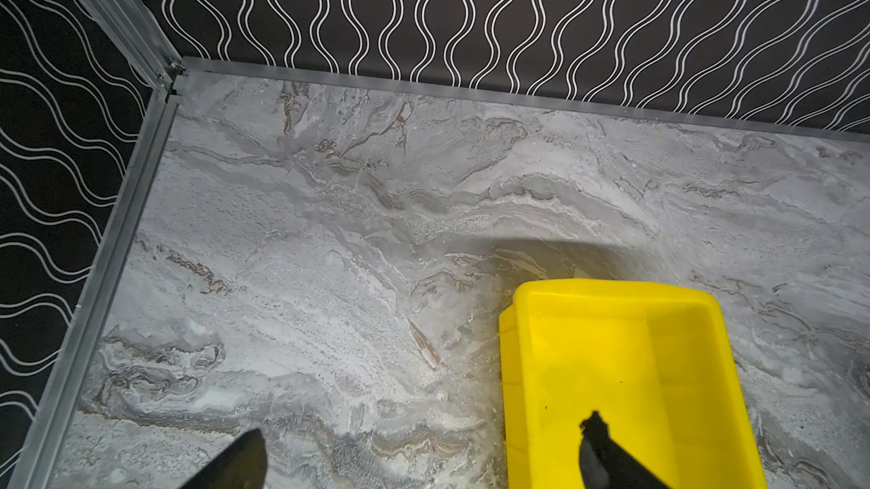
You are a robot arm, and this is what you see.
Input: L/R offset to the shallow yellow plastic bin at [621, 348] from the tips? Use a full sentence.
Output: The lateral move that lines the hand up with the shallow yellow plastic bin at [621, 348] is 19.9 cm right.
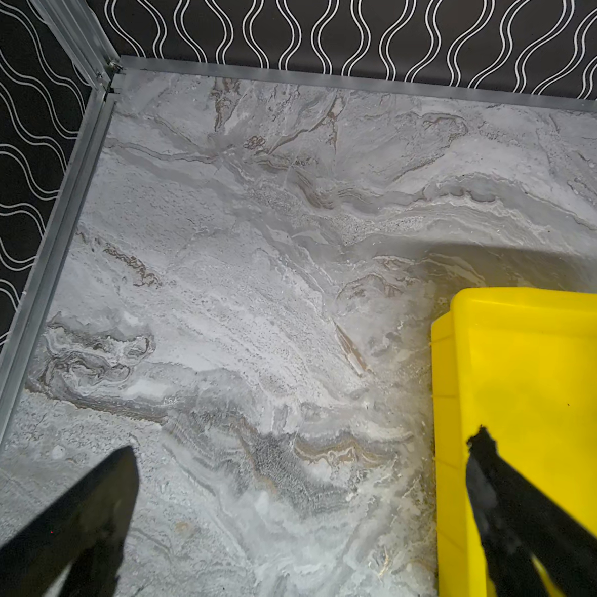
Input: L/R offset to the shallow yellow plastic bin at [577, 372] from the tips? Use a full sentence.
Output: The lateral move that lines the hand up with the shallow yellow plastic bin at [577, 372] is 24.9 cm right.
